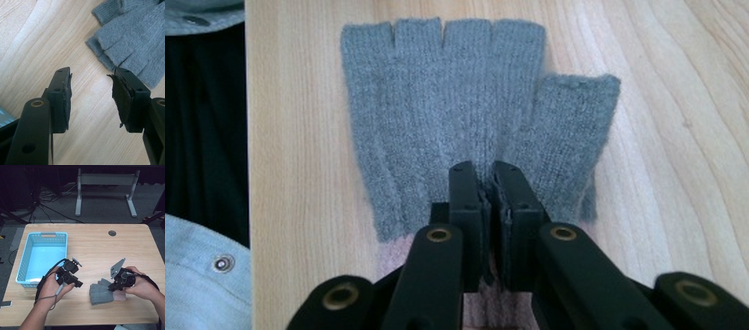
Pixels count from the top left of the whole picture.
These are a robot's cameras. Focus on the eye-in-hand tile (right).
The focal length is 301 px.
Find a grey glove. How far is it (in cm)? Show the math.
Location: (441, 103)
Endpoints: (356, 151), (612, 118)
Apparent span = √((612 - 356)² + (151 - 118)²) = 258 px
Real span ≈ 10.0 cm
Depth = focal length · real span / apparent span = 301 · 10.0 / 258 = 11.7 cm
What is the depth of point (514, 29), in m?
0.133
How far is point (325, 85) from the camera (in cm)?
17.0
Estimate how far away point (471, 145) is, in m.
0.113
